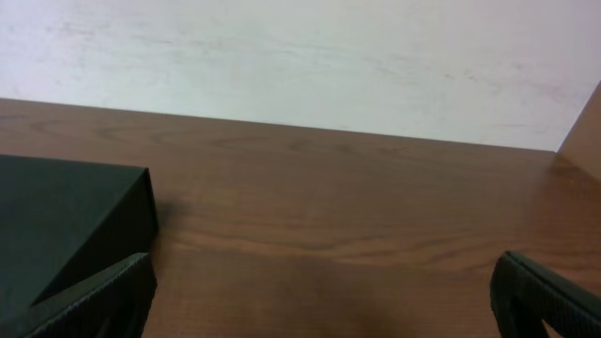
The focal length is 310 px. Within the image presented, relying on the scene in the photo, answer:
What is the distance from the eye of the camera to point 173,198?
38.4 cm

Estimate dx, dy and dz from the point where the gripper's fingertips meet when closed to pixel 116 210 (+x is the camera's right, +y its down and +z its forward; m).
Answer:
(-0.143, -0.001, 0.145)

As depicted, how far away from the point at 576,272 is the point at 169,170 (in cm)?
52.3

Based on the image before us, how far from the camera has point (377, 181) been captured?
471mm

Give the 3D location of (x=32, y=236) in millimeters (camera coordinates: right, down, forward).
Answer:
(-179, 46, 203)

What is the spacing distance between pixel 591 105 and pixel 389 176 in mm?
463

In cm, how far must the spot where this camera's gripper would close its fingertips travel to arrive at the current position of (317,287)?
21.4

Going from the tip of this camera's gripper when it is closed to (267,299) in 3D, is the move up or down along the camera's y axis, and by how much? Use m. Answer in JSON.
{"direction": "down", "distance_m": 0.085}

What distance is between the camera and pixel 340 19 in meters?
0.526

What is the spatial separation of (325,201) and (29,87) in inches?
24.80

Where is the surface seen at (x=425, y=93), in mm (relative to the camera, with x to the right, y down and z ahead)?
(249, -144, 589)

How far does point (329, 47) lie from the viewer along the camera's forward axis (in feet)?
1.800

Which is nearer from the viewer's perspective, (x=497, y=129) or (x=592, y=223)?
(x=592, y=223)

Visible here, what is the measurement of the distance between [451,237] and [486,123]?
0.360 m

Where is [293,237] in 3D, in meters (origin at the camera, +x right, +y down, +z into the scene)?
(-0.005, 0.079, 0.348)

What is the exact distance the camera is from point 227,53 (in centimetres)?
55.6

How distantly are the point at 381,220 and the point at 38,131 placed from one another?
561mm

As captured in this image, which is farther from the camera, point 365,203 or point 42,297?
point 365,203

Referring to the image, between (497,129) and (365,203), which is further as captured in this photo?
(497,129)

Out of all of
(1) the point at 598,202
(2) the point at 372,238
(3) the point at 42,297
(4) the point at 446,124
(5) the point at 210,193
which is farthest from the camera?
(4) the point at 446,124

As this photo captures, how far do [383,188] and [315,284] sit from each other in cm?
21.3

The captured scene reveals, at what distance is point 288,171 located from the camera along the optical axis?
46.9 centimetres

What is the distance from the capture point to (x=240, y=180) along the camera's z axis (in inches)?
17.05

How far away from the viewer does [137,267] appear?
0.285ft

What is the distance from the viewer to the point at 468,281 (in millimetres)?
316

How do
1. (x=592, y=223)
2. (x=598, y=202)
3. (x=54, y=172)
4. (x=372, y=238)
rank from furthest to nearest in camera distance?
(x=598, y=202) > (x=592, y=223) > (x=372, y=238) > (x=54, y=172)

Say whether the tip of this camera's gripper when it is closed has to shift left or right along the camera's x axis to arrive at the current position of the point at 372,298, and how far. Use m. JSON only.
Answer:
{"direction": "right", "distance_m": 0.071}
